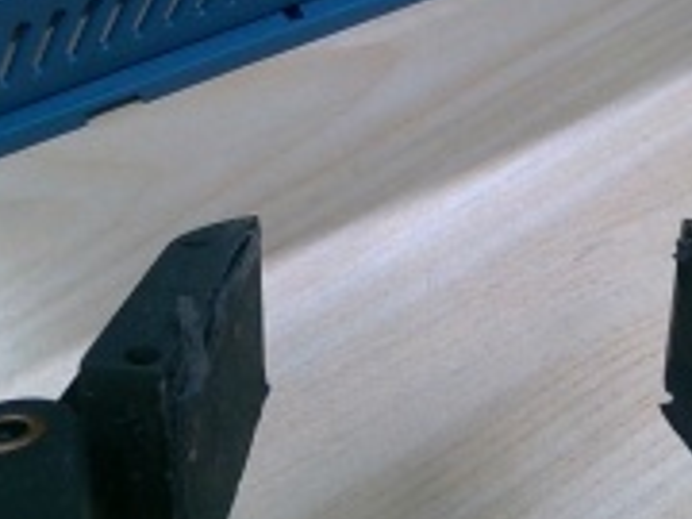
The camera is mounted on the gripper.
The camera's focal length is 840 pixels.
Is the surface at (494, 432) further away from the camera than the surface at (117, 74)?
No.
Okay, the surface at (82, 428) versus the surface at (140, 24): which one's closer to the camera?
The surface at (82, 428).
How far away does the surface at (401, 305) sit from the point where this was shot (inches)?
Approx. 5.9 in.
